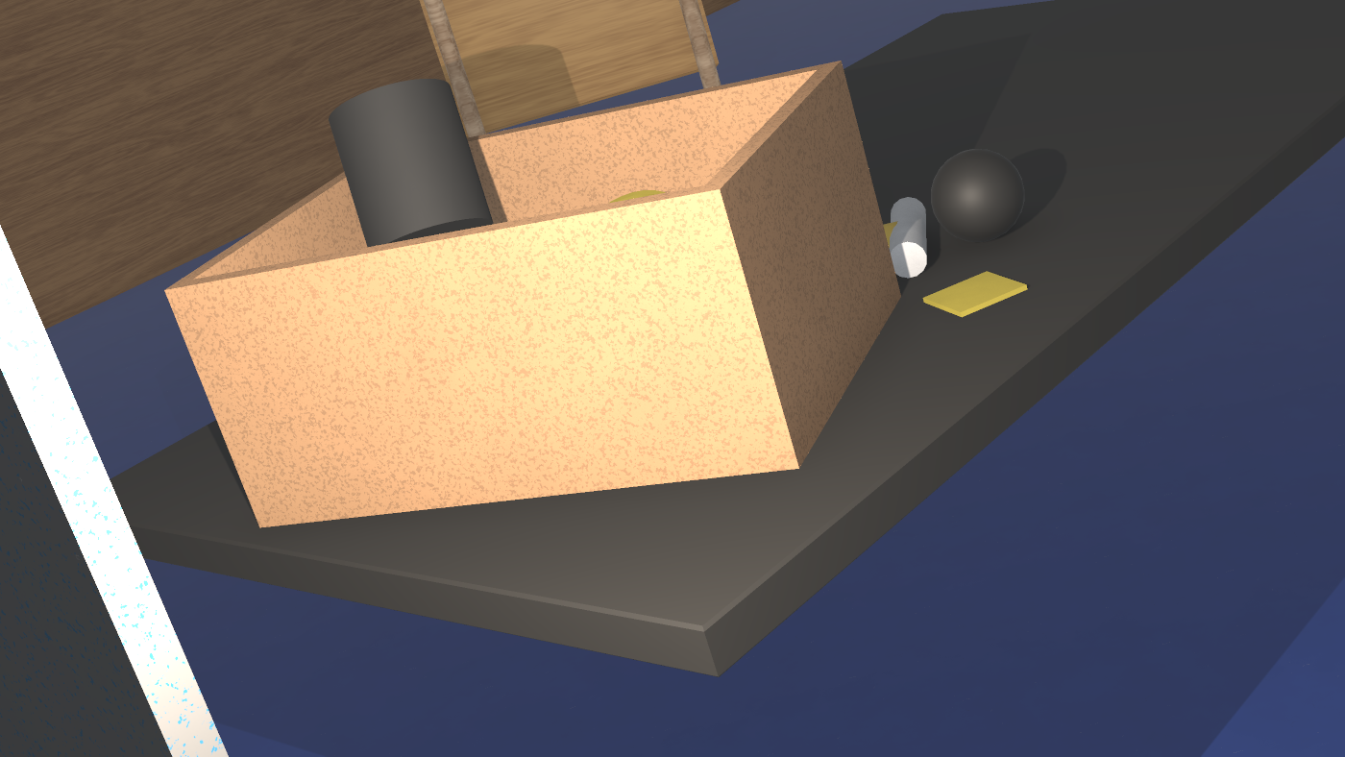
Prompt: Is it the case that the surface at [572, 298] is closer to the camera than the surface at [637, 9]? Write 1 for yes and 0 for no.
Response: 1

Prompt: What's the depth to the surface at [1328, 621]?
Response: 186.8 cm or so.

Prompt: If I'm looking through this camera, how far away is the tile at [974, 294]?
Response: That's 120.6 cm.

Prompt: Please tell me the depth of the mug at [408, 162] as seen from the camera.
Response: The camera is 118.8 cm from the mug at [408, 162].

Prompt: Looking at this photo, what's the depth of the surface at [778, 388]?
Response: The camera is 102.0 cm from the surface at [778, 388].

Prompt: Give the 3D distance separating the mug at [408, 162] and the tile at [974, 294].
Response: I get 38.4 cm.

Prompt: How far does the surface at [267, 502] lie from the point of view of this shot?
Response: Roughly 117.9 cm from the viewpoint.

